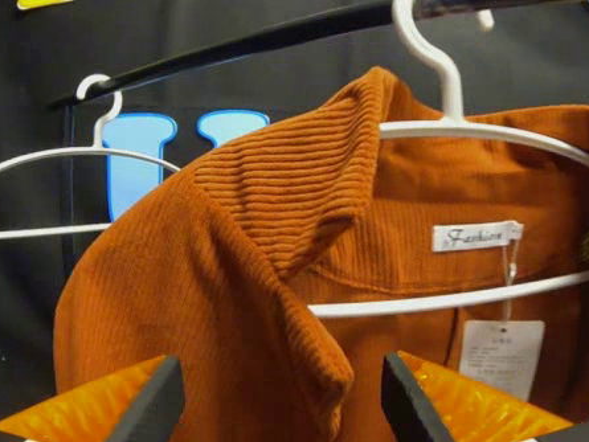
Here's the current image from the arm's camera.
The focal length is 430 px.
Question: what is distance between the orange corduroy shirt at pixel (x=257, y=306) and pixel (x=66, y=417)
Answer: 8.5 centimetres.

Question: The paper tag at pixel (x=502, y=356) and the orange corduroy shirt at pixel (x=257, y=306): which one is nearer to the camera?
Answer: The orange corduroy shirt.

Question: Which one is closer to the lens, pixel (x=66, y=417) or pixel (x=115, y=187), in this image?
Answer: Pixel (x=66, y=417).

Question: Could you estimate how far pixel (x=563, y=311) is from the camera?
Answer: 22.8 centimetres.

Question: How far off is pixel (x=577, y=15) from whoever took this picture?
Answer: 69.5 centimetres.

